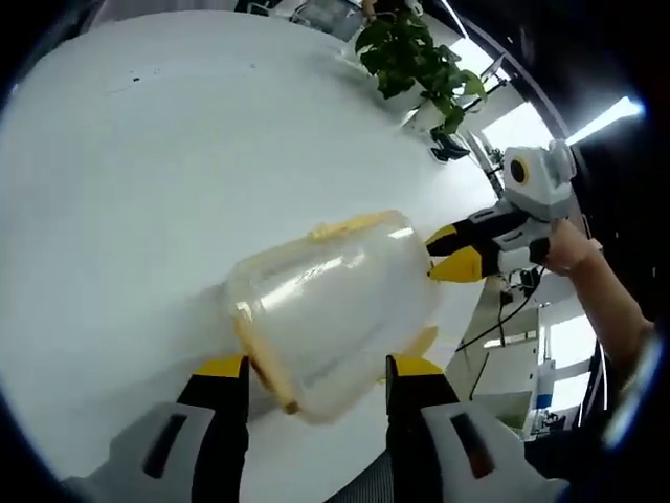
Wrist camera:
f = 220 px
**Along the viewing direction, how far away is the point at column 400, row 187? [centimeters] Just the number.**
35.6

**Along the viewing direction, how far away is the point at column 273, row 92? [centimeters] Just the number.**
27.0

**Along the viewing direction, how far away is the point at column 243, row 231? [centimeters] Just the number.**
18.6

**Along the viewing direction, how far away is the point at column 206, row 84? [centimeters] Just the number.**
20.9

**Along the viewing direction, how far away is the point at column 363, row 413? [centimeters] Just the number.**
18.7

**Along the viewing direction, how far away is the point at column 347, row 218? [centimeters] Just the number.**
26.0

